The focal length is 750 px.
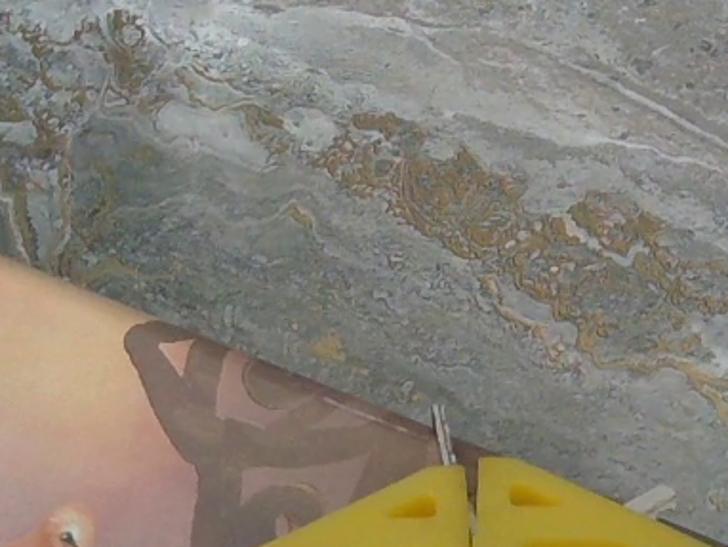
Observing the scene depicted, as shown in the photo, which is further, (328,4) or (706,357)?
(328,4)

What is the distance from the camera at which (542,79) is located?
0.211 m

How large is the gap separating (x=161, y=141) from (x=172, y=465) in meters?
0.120

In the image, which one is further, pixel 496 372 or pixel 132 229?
pixel 132 229

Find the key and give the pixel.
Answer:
(443, 435)

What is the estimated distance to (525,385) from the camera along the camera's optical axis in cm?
18.9

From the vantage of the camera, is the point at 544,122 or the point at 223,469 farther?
the point at 544,122

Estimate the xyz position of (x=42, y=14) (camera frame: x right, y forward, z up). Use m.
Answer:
(-0.104, 0.252, 0.085)

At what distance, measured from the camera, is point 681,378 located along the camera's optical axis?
182mm

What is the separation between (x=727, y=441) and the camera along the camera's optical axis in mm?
176

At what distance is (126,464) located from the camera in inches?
5.54

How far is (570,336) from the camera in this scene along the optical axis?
0.190 metres

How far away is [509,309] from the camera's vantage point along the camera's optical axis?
0.641ft

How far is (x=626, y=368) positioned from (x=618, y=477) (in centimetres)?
2.7

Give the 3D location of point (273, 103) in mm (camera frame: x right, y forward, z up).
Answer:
(-27, 226, 51)

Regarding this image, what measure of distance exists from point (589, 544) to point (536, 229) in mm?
136

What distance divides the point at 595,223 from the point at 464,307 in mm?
43

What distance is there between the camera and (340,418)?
0.134m
